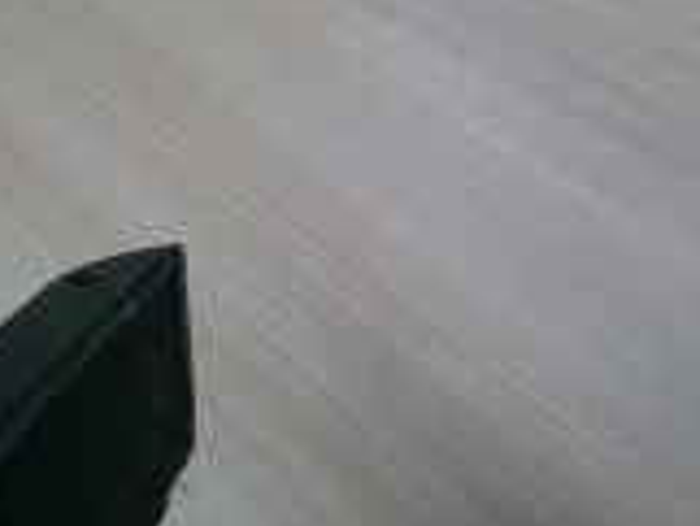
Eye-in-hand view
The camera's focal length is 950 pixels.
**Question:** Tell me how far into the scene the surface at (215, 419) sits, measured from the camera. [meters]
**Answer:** 0.148 meters

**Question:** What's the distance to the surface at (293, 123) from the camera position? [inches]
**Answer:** 6.7 inches

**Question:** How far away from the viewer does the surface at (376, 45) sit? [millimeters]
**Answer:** 172 millimeters

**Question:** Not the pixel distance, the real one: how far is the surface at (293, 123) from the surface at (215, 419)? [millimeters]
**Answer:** 54 millimeters

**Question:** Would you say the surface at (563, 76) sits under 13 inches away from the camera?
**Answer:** yes

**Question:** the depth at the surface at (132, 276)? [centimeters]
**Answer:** 8.9 centimeters

